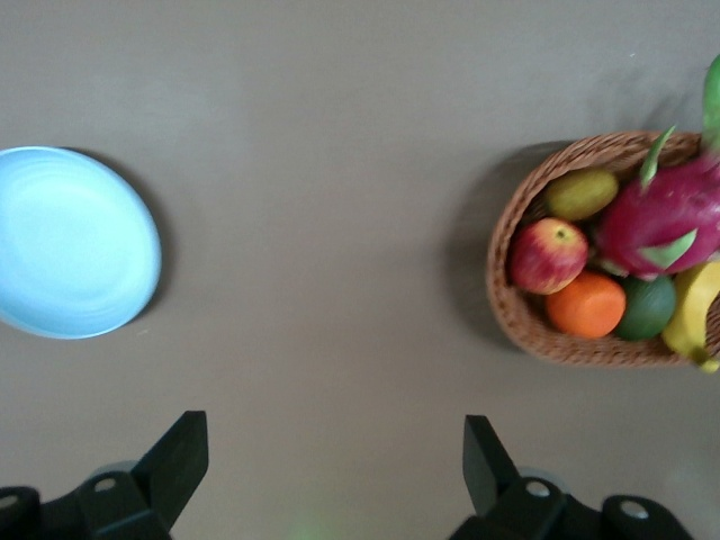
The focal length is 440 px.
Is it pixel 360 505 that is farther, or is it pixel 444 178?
pixel 360 505

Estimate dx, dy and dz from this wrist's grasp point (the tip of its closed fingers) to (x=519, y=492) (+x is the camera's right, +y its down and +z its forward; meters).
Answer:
(0.048, -0.010, -0.060)

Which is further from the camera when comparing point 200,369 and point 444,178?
point 200,369

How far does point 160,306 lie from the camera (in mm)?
484

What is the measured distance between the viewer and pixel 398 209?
1.545 feet

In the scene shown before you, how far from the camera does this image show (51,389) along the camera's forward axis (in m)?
0.506

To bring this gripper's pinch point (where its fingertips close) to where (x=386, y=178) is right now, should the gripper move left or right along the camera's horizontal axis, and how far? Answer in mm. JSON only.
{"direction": "right", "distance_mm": 34}

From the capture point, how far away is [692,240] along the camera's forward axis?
1.219 ft

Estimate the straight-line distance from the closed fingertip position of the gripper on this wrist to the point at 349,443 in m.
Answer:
0.423

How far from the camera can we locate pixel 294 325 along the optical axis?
0.503m

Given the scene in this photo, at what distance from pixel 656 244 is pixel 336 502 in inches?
19.30

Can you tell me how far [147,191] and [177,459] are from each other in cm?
38.7

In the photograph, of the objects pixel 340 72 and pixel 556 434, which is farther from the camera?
pixel 556 434

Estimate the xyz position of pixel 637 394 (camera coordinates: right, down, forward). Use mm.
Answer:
(359, 157, 567)

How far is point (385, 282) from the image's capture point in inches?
19.51

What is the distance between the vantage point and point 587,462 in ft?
1.954

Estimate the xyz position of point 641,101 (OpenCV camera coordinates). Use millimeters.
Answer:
(292, -181, 453)

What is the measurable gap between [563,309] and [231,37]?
424 millimetres

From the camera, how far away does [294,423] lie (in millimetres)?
543

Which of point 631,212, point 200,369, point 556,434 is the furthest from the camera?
point 556,434

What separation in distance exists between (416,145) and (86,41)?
32.7 centimetres

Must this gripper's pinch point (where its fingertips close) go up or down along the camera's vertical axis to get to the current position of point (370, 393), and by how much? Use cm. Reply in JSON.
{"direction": "down", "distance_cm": 8.4}

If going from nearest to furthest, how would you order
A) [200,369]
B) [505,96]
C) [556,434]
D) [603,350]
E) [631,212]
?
1. [631,212]
2. [505,96]
3. [603,350]
4. [200,369]
5. [556,434]

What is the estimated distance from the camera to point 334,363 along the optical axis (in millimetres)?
522

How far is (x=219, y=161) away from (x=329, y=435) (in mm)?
353

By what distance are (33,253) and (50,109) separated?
148 millimetres

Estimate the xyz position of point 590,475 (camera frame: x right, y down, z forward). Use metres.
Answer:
(0.315, 0.279, 0.602)
